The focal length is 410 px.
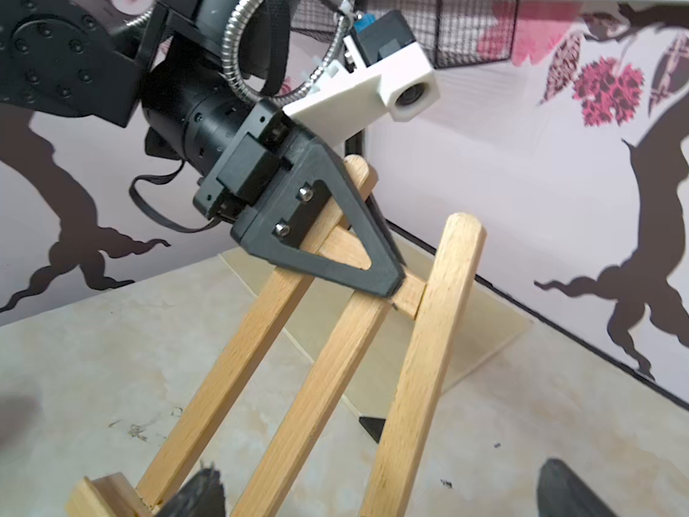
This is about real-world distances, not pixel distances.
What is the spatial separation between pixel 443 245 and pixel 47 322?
650 mm

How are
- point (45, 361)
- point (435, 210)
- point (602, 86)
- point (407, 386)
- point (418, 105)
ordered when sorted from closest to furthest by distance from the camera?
point (407, 386), point (418, 105), point (602, 86), point (45, 361), point (435, 210)

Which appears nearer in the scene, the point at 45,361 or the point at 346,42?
the point at 346,42

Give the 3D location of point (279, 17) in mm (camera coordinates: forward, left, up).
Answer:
(256, 38, 138)

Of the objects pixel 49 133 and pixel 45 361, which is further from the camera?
pixel 49 133

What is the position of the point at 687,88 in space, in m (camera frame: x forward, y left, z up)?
(0.422, -0.384, 0.177)

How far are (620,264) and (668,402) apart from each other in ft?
0.557

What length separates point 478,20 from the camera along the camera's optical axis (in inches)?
23.47

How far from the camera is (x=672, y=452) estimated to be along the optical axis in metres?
0.421

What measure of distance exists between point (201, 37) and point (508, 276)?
588mm

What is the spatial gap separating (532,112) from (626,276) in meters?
0.253

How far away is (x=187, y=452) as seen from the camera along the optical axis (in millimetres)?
235

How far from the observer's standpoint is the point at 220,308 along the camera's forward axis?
2.149ft

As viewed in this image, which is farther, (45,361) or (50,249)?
(50,249)

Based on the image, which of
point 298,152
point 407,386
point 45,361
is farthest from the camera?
point 45,361

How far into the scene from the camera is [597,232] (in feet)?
1.783

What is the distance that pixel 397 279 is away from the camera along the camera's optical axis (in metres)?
0.203

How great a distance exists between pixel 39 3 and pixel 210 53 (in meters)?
0.081

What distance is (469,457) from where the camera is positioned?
0.428 meters

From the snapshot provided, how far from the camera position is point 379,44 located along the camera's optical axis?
0.227 metres

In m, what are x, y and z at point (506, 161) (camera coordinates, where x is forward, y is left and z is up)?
(0.632, -0.261, 0.145)

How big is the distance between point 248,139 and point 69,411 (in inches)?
17.65

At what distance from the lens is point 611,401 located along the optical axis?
0.479 metres
